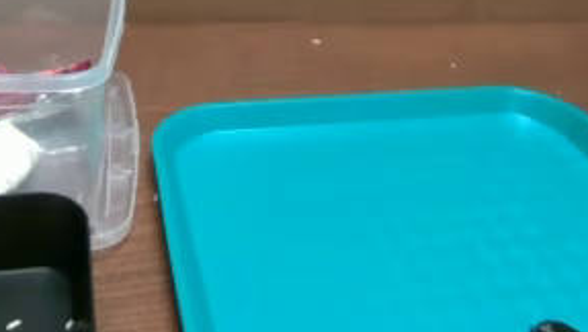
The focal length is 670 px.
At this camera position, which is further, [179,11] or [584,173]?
[179,11]

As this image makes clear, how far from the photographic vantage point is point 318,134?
45.7cm

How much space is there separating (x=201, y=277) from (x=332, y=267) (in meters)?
0.069

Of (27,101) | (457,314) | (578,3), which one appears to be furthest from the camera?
(578,3)

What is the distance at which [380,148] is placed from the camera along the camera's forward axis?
1.481 ft

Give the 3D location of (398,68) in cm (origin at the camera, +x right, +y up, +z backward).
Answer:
(8.4, 8.1, -56.2)

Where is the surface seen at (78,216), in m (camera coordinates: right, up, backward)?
(-0.102, -0.024, -0.306)

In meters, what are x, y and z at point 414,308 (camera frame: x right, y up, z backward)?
(0.057, -0.068, -0.340)

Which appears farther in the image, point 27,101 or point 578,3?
point 578,3

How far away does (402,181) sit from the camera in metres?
0.424

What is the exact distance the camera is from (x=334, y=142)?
452 millimetres

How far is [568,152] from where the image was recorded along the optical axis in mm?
472

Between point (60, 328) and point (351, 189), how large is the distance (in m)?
0.190

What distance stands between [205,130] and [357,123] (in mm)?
108

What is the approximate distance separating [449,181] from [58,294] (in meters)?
0.244

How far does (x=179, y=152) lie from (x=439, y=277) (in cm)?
17.2

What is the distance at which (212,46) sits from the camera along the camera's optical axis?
22.13 inches

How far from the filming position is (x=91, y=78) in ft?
0.944

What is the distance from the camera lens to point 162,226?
0.346 metres

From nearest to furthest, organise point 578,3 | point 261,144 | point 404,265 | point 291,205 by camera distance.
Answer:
point 404,265, point 291,205, point 261,144, point 578,3

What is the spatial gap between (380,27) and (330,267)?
33.4cm

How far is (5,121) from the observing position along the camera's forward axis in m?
0.294

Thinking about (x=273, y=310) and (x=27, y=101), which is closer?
(x=27, y=101)
